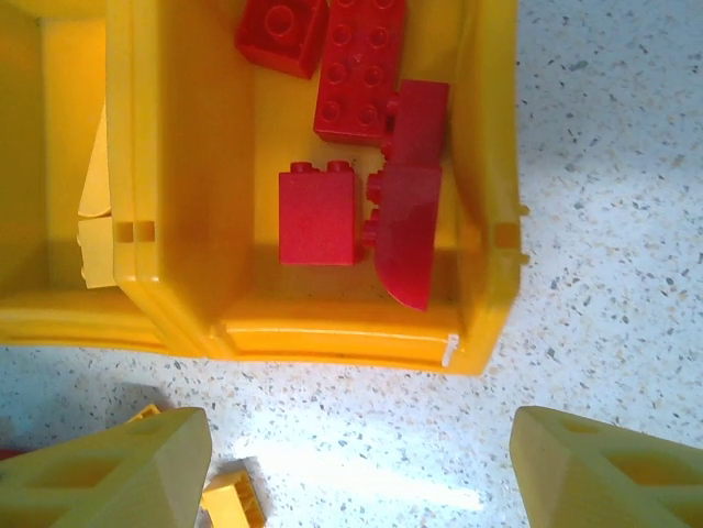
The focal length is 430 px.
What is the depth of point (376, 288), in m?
0.207
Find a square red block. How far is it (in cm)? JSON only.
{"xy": [319, 215], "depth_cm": 17.5}
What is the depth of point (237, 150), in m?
0.194
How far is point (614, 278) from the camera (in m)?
0.191
